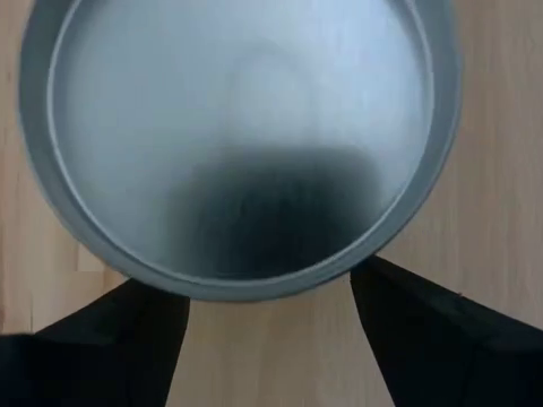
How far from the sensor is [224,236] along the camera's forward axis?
0.076 m

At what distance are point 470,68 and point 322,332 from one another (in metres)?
0.122

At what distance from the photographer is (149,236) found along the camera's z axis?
0.247 ft

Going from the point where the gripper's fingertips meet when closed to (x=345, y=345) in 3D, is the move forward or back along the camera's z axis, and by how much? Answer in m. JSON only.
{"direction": "forward", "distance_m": 0.038}

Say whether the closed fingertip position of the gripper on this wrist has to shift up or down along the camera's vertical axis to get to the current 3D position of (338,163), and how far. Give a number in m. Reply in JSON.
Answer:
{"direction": "up", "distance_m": 0.029}

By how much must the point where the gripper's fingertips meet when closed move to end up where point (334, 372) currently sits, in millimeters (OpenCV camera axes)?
(23, 48, 37)

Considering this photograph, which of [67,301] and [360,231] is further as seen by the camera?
[67,301]

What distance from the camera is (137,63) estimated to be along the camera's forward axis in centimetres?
7.9

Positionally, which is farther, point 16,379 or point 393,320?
point 393,320

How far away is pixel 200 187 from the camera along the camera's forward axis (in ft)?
0.255

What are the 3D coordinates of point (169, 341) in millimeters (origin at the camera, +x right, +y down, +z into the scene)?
(-23, 31, 81)

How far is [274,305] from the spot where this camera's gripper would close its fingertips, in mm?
44

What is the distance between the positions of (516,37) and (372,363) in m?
0.143

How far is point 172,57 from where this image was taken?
79mm

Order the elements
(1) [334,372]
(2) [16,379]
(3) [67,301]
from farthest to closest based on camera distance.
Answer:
(3) [67,301] → (1) [334,372] → (2) [16,379]

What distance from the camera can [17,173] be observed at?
0.291m

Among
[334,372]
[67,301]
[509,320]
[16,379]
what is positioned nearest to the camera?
[16,379]

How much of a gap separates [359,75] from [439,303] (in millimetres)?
50

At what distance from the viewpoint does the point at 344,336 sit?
0.148 m

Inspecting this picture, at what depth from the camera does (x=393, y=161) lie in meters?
0.079

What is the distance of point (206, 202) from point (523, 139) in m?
0.139

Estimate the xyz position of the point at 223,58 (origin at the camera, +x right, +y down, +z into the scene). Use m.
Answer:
(-0.010, -0.031, 0.079)

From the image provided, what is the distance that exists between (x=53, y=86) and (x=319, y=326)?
0.404 feet

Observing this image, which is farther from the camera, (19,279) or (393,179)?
(19,279)

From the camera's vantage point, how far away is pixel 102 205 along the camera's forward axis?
0.076 meters

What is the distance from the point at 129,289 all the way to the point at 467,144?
5.50 inches

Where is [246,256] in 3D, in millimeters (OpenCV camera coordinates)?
(-5, 11, 76)
